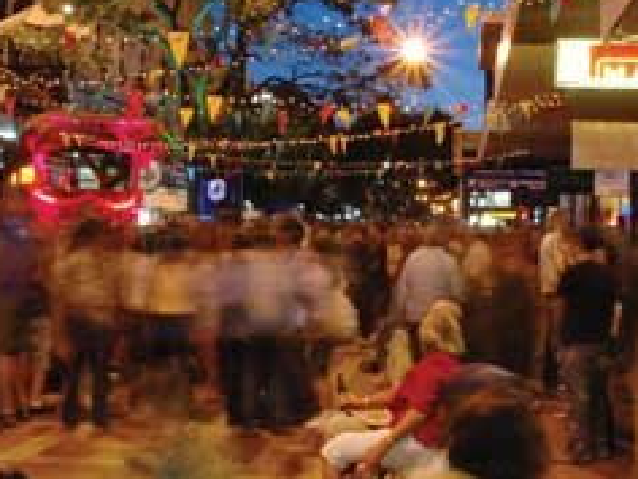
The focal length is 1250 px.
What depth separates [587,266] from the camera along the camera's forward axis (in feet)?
32.0

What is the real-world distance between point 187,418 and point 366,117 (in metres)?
30.9

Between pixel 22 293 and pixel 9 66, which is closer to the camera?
pixel 22 293

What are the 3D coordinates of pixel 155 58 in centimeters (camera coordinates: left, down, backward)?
(570, -644, -4546)

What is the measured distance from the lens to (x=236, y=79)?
31.8 m

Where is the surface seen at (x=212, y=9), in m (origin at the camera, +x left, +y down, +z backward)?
(2.62, -5.76, -31.80)

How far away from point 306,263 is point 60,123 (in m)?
13.7

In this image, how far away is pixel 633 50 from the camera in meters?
10.9

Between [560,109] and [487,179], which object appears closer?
[560,109]

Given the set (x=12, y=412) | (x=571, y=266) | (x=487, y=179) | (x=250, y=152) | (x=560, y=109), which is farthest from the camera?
(x=250, y=152)

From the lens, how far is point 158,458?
751 centimetres

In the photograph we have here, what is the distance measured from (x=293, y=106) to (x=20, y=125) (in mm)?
6879

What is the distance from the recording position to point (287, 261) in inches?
417

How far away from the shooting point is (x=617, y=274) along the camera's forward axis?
10.2m

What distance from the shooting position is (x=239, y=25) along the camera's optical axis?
3058 cm

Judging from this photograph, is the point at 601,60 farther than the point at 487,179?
No

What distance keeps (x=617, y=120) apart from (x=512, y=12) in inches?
234

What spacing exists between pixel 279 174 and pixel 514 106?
2137cm

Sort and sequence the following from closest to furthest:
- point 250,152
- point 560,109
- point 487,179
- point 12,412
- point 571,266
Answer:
point 571,266 → point 12,412 → point 560,109 → point 487,179 → point 250,152

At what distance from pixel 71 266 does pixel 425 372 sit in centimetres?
506

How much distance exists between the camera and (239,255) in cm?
1071

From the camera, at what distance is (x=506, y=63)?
1530 centimetres

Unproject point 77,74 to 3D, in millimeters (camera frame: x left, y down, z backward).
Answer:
(6575, -4573, -35720)
